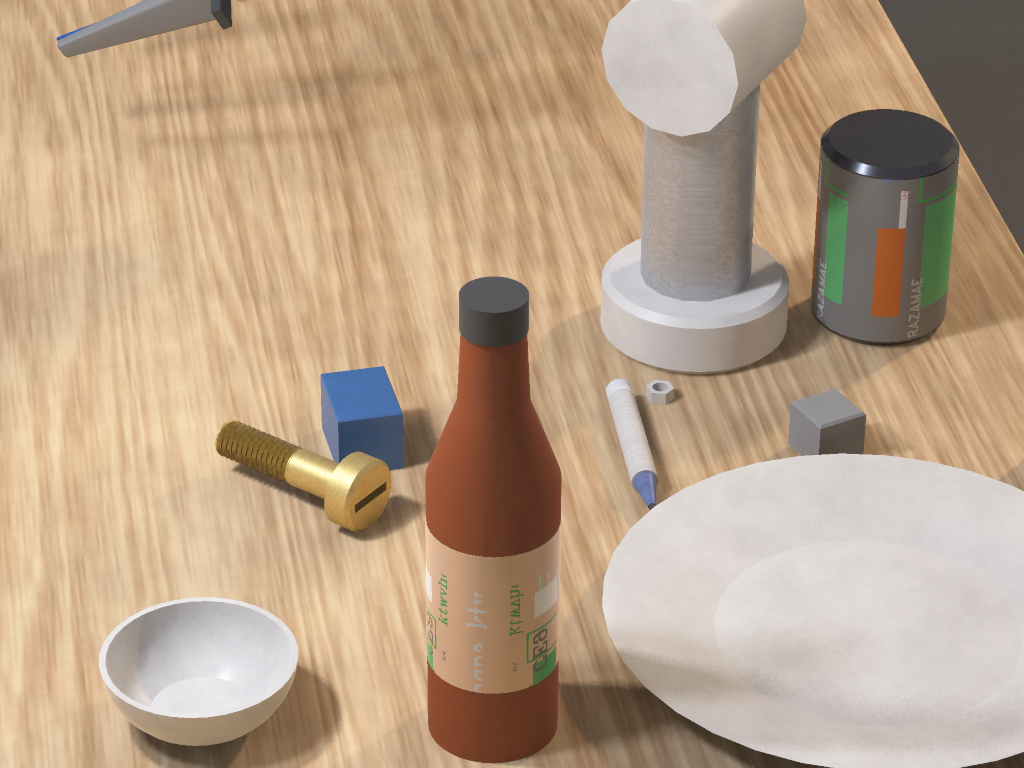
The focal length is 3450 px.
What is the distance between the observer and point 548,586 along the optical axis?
1531 mm

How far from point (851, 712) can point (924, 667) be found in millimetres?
51

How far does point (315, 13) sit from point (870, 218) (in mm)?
515

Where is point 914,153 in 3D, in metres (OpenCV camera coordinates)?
(0.213, -0.122, 1.826)

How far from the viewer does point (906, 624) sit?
1.653m

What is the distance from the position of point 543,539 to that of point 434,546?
0.049 meters

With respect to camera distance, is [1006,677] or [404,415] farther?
[404,415]

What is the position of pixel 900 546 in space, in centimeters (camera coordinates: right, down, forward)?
(19.2, 8.0, 170.7)

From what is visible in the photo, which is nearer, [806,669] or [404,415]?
[806,669]

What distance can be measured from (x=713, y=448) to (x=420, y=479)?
154mm

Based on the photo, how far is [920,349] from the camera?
6.132ft

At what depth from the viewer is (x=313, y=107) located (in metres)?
2.099

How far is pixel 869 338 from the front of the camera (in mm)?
1866

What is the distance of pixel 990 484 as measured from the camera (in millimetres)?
1726

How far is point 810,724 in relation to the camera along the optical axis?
1582mm

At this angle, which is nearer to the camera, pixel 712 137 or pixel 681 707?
pixel 681 707

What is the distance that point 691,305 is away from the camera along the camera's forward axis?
1839 mm

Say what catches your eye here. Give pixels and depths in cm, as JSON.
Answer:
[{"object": "plate", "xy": [833, 610], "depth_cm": 166.2}, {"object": "nut", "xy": [660, 392], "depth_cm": 181.9}]
